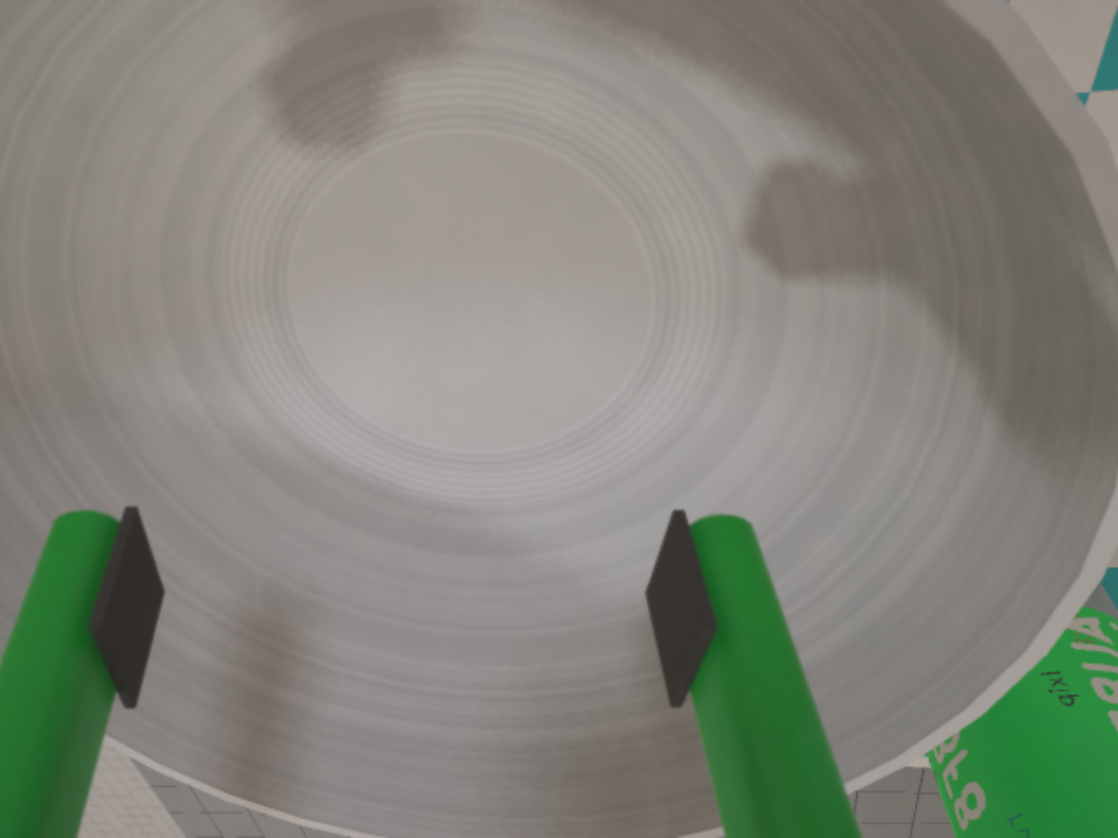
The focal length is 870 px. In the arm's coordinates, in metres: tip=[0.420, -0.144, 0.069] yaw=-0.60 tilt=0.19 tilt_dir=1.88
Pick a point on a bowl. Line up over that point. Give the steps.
Bowl: at (479, 365)
Going straight down, the gripper lands at: (458, 316)
Error right in the picture: about 0.005 m
Error up in the picture: about -0.012 m
Picture right, in the arm's axes = (cos(yaw), sin(yaw)) = (cos(-0.60), sin(-0.60)) = (0.825, -0.565)
Picture up, in the arm's axes = (-sin(yaw), cos(yaw)) = (0.565, 0.825)
Move = error right * picture right + error up * picture up = 0.005 * (0.825, -0.565) + (-0.012) * (0.565, 0.825) = (-0.003, -0.013) m
New position = tip + move = (0.420, -0.144) + (-0.003, -0.013) = (0.417, -0.157) m
Length of the move = sqrt((-0.003)^2 + (-0.013)^2) = 0.013 m
Lined up before moving (within 0.02 m)? 0.013 < 0.02, so yes
